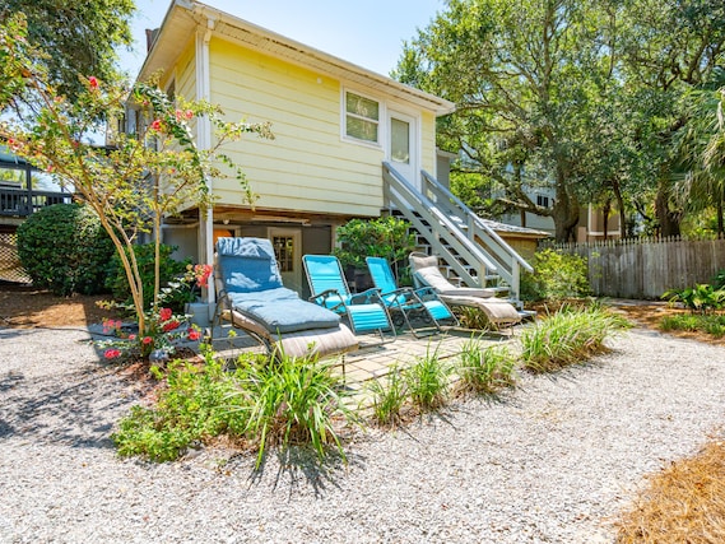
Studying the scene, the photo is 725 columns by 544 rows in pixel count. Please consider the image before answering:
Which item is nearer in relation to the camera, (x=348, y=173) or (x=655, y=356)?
(x=655, y=356)

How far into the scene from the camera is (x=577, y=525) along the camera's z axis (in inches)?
72.1

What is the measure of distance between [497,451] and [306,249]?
9514 mm

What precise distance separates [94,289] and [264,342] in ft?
22.3

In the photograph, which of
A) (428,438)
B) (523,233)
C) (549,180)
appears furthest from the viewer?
(549,180)

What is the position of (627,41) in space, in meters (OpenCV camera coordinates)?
(7.64, -6.64, 11.50)

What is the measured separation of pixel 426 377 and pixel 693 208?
319 inches

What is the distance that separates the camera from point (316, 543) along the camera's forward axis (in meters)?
1.76

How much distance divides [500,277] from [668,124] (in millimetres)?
9193

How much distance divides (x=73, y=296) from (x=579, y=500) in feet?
31.7

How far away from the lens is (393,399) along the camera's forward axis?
2968 millimetres

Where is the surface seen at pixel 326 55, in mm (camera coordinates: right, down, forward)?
(-639, -3930, 7465)

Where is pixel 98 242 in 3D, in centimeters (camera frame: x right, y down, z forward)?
(-527, -59, 843)

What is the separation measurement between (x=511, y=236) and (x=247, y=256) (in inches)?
347

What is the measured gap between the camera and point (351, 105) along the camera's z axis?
8.56m

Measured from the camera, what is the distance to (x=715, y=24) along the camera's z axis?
32.6 feet

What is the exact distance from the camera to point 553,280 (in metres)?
9.05

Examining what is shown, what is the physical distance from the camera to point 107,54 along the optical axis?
1148 cm

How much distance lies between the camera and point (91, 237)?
839cm

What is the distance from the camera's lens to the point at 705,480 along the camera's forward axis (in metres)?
2.07

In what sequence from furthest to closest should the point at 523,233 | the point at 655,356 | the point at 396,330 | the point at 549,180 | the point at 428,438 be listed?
the point at 549,180 → the point at 523,233 → the point at 396,330 → the point at 655,356 → the point at 428,438

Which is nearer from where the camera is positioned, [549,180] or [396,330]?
[396,330]
